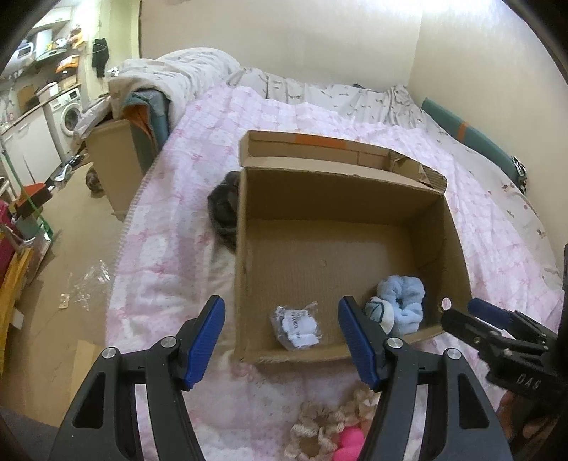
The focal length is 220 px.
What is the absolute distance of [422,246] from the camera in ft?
0.970

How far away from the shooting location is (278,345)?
229mm

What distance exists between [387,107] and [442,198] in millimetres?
1146

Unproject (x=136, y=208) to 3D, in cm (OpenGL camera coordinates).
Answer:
(-26.7, 6.0, -33.6)

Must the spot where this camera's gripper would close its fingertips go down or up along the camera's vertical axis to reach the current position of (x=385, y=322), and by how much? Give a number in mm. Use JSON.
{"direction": "down", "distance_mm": 54}

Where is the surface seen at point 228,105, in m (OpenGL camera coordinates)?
(-0.167, 0.429, -0.577)

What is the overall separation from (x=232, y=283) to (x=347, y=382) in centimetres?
18.9

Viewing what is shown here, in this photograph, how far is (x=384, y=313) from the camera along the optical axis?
21.5cm

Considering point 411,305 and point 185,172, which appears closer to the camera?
point 411,305

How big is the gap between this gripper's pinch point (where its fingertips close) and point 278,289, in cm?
13.9

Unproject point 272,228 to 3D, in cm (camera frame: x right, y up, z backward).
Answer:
(-1.2, 1.7, -30.2)

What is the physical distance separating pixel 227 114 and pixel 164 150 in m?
0.251

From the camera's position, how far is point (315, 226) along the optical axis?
312 millimetres

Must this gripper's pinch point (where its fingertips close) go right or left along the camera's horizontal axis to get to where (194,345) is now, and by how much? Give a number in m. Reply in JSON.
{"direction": "left", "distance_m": 0.034}

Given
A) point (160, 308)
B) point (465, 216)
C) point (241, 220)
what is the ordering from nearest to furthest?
point (241, 220) < point (160, 308) < point (465, 216)

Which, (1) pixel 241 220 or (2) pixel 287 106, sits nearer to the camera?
(1) pixel 241 220

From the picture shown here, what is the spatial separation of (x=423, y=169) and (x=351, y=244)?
18.7 cm

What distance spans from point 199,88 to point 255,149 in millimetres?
429

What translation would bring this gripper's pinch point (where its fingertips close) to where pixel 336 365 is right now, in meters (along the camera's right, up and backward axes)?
(0.063, -0.106, -0.084)

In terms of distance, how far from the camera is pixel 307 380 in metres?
0.202

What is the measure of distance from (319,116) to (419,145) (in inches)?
17.36

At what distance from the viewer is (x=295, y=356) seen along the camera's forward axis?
15.6 centimetres

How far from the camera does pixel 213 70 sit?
2.238ft

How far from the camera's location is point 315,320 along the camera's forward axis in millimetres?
249

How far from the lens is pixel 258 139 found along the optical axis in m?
0.357

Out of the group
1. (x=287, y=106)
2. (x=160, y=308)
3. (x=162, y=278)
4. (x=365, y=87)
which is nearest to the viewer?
(x=160, y=308)

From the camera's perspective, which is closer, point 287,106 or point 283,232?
point 283,232
